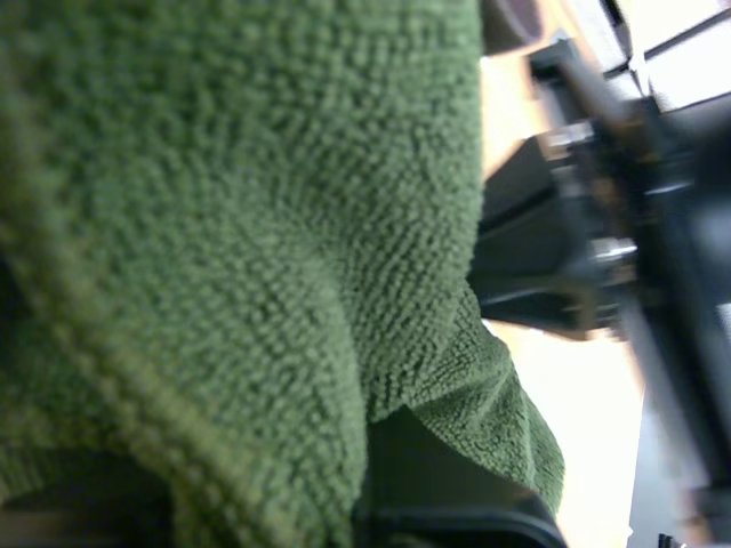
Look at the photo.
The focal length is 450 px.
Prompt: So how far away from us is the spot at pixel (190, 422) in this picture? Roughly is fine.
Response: 58 millimetres

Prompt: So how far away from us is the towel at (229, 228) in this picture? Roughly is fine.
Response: 58 millimetres

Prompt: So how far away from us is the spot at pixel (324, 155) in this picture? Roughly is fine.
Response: 60 millimetres

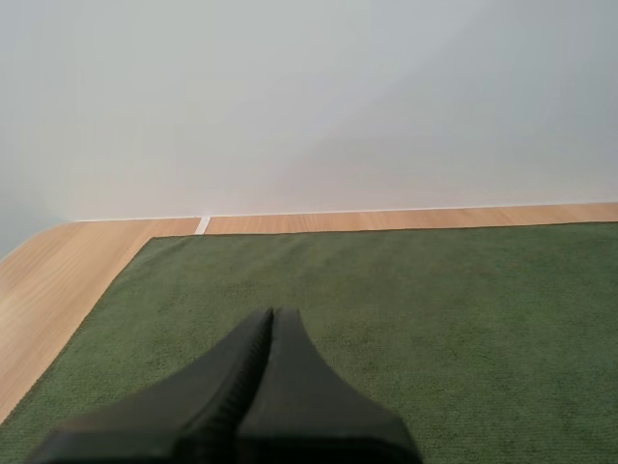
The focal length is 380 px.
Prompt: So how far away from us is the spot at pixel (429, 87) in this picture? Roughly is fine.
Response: 416 millimetres

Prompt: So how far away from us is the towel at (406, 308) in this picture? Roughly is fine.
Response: 328 millimetres

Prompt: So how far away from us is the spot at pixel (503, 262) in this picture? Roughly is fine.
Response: 381 millimetres

